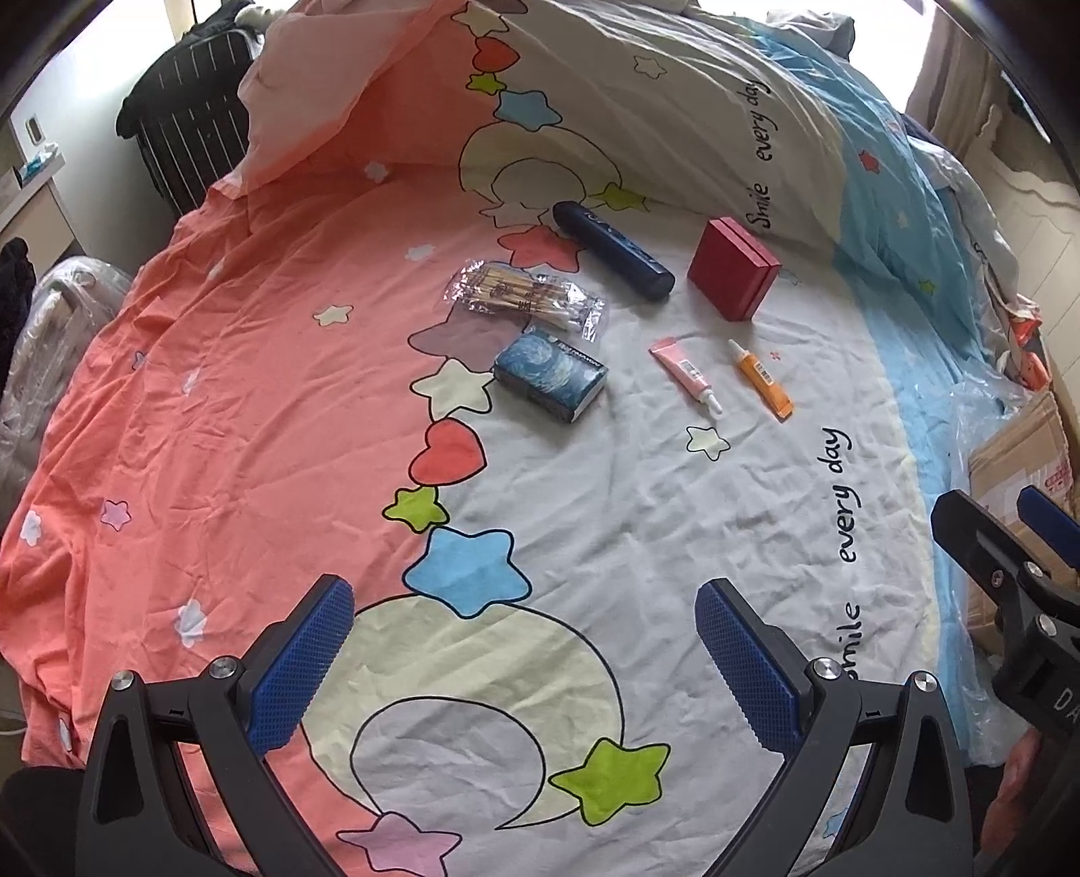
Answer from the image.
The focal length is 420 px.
Question: Suppose a robot drags the orange tube seen at <748, 363> a little to the right. Relative to the image, is that away from the centre or toward the centre?
A: away from the centre
B: toward the centre
Answer: A: away from the centre

Question: If someone accidentally deleted half the image and the orange tube seen at <748, 363> survived, which half went, right or left?
A: right
B: left
Answer: B: left

Question: Suppose another picture is butted against this photo's left edge. Is the red box seen at <733, 269> nearer that shared border than the opposite edge?
A: no
B: yes
Answer: A: no

